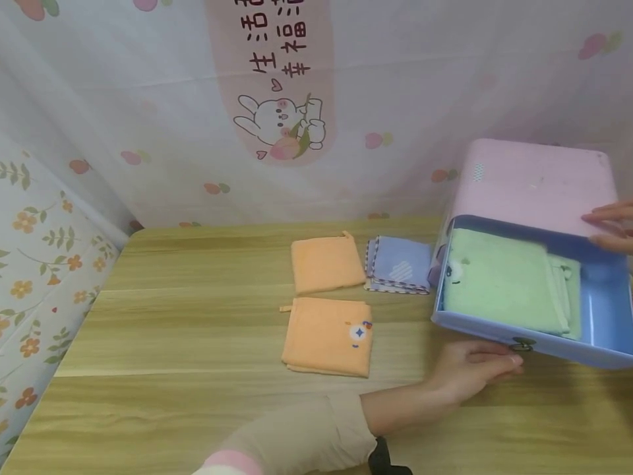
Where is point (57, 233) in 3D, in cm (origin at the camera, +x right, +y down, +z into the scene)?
(-43.1, -0.8, 52.1)

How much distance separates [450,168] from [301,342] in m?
0.444

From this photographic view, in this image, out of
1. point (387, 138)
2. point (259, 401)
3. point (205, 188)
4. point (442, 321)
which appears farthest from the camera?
point (205, 188)

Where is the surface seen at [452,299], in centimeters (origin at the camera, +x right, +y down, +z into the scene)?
(16.5, 8.3, 37.3)

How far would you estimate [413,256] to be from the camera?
0.594 meters

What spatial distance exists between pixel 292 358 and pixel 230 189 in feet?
1.201

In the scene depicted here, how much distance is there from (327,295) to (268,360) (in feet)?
0.504

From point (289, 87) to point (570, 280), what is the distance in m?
0.476

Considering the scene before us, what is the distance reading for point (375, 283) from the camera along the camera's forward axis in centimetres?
57.5

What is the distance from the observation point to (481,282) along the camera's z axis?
377 millimetres

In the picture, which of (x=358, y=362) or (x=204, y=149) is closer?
(x=358, y=362)

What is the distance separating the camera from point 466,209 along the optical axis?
416 mm

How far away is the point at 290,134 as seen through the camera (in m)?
0.529

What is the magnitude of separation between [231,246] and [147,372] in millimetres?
293

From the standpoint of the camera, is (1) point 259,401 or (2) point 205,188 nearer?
(1) point 259,401

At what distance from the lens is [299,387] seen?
0.459 m

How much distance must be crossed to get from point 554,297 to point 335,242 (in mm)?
380

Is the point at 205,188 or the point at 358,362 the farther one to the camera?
the point at 205,188

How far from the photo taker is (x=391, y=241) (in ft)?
2.039

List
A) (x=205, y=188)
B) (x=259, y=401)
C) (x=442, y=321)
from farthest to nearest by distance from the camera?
1. (x=205, y=188)
2. (x=259, y=401)
3. (x=442, y=321)

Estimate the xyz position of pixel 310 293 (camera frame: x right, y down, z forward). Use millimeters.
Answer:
(-11, 115, 569)

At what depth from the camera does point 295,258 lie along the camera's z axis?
2.033 feet

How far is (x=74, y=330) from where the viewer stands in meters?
0.555
